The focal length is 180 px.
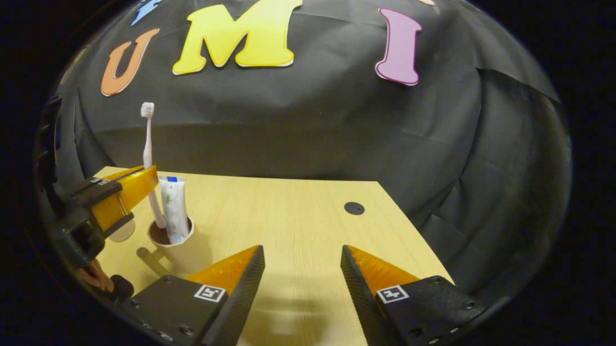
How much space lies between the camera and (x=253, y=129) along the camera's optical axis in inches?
18.44

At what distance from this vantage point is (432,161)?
569 mm

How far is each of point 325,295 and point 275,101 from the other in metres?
0.487

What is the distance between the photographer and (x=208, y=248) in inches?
10.65

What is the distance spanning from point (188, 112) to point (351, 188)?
56.6 cm

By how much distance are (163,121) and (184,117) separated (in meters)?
0.084

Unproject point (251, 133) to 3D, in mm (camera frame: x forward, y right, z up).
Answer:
(473, -154, 125)

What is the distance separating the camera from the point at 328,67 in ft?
1.283

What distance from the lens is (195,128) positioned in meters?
0.438

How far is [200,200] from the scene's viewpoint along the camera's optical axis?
0.407m

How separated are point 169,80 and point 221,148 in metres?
0.313

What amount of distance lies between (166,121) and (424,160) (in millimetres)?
881

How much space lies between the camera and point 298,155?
53.2 centimetres

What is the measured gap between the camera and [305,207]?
45.2 cm

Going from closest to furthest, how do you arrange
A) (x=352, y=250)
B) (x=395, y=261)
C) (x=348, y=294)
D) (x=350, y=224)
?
1. (x=352, y=250)
2. (x=348, y=294)
3. (x=395, y=261)
4. (x=350, y=224)

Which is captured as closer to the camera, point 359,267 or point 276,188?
point 359,267

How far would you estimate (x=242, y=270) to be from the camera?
99 mm

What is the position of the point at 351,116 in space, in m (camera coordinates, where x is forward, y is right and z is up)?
(0.475, 0.123, 0.179)

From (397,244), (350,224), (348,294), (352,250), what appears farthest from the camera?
(350,224)

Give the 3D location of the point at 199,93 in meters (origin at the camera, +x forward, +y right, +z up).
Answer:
(0.394, -0.300, 0.253)

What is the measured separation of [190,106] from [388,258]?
65.0 centimetres

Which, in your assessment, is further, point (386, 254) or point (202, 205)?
point (202, 205)

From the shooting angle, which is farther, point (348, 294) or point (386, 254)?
point (386, 254)
